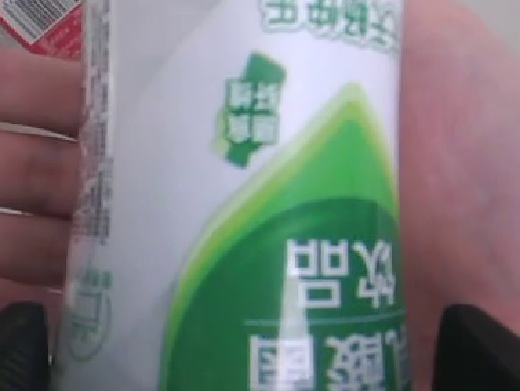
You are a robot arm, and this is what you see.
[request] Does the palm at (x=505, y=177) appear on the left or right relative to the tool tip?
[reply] Right.
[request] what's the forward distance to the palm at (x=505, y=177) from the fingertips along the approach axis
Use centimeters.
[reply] ~2.5cm.
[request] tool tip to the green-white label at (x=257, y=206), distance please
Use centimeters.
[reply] ~4.0cm.
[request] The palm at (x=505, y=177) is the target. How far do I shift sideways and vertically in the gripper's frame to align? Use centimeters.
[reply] Right 5.2cm; up 2.3cm.
